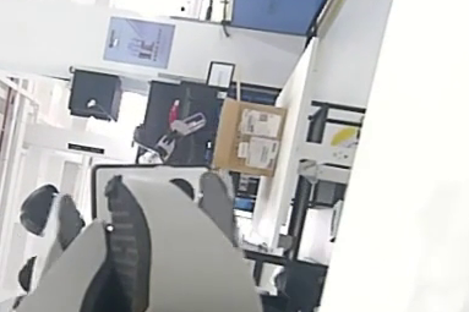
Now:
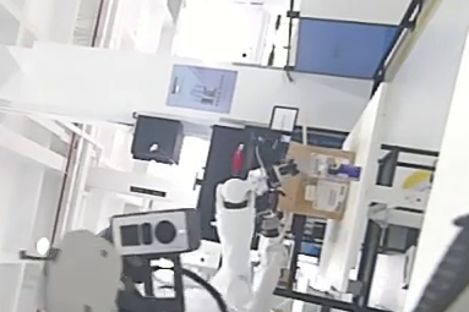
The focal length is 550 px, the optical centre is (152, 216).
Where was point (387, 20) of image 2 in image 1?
out of view
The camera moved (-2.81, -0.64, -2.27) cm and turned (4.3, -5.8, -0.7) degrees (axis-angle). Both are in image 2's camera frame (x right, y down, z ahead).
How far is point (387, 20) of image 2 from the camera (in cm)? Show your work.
Match in image 1: out of view, so can't triangulate
Depth ≈ 372.1 cm
